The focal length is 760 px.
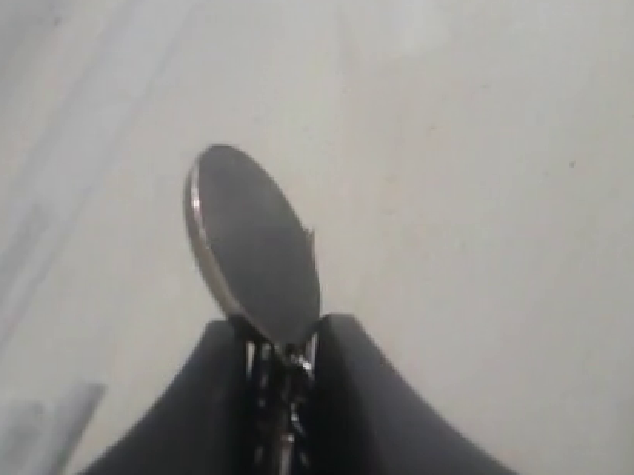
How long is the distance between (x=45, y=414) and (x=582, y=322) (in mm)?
161

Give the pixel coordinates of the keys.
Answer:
(279, 474)

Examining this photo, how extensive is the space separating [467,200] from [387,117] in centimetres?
3.9

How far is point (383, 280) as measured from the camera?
23.4 centimetres

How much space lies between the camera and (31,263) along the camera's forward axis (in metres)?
0.245

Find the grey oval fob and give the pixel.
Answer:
(254, 243)

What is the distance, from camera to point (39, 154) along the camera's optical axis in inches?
10.16

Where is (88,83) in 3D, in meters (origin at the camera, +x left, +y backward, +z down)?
(0.082, -0.266, -0.055)

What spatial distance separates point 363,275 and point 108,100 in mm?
110

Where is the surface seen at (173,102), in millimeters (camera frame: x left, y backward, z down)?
(50, -261, -47)

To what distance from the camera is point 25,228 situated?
0.249 m

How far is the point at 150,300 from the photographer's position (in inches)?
9.36

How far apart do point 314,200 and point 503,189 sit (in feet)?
0.195

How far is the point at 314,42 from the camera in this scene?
26.5 cm

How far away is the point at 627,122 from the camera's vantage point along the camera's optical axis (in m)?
0.247

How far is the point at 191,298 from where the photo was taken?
0.237 m
